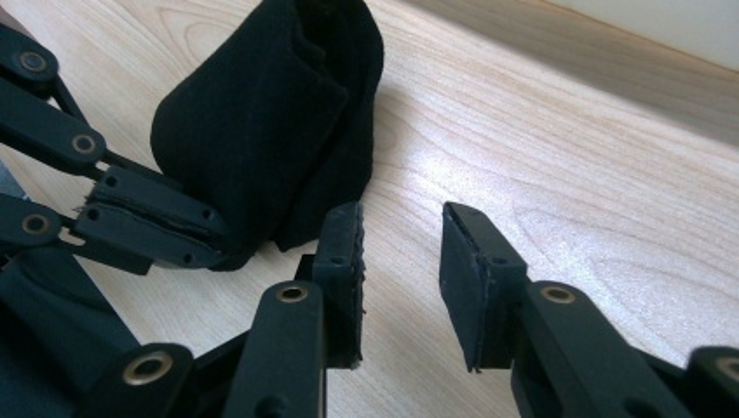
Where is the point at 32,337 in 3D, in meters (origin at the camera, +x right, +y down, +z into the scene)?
(-0.220, 0.084, 0.246)

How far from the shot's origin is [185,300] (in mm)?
161

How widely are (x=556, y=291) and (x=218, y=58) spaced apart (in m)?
0.125

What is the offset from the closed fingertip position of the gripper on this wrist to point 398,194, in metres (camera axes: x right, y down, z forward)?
(0.002, -0.012, 0.033)

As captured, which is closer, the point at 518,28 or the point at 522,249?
the point at 522,249

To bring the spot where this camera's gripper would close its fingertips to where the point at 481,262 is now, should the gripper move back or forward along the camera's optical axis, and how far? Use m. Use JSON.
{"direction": "back", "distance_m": 0.041}

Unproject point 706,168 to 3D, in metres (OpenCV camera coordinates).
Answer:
(0.106, -0.013, 0.118)

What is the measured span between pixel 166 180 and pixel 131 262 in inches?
1.10

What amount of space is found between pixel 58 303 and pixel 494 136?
0.294 m

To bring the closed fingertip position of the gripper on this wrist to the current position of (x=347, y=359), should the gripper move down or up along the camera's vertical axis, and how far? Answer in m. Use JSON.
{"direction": "down", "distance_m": 0.021}

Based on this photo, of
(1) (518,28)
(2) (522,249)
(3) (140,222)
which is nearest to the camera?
(3) (140,222)

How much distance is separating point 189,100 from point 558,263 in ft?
0.458

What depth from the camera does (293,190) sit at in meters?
0.138

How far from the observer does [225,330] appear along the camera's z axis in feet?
0.498

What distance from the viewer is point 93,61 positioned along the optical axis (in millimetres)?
224

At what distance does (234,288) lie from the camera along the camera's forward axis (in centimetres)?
15.6

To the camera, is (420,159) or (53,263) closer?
(420,159)

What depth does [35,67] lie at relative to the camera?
0.095 m

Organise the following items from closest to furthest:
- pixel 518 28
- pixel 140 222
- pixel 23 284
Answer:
1. pixel 140 222
2. pixel 518 28
3. pixel 23 284

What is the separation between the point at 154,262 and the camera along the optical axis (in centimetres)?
11.3

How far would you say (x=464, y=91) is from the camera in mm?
149

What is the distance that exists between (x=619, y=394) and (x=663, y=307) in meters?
0.088

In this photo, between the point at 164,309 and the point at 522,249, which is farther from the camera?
the point at 164,309

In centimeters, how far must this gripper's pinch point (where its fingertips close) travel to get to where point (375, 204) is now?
3.7

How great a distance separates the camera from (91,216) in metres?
0.102

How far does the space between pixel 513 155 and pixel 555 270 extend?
43 mm

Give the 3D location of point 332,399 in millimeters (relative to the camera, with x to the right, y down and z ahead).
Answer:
(-13, 67, 133)
